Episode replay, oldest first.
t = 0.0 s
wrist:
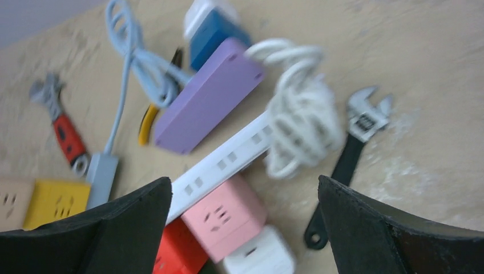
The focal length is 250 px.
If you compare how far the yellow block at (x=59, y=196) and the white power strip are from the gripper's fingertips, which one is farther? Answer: the yellow block
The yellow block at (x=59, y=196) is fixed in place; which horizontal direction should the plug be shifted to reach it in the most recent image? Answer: left
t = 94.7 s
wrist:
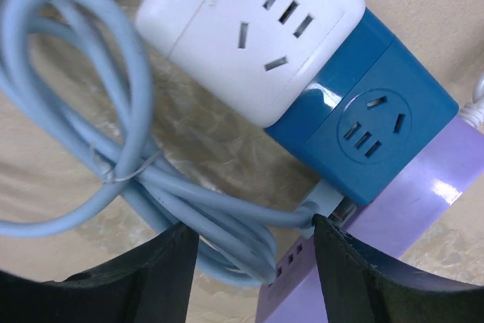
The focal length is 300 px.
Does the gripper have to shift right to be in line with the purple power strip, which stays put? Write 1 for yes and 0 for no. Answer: 1
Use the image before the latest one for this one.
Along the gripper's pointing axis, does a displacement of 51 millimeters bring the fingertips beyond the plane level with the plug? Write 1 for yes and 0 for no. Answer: 1
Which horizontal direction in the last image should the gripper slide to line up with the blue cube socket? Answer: right
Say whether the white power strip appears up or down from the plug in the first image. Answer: up
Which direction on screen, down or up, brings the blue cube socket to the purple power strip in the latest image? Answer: down
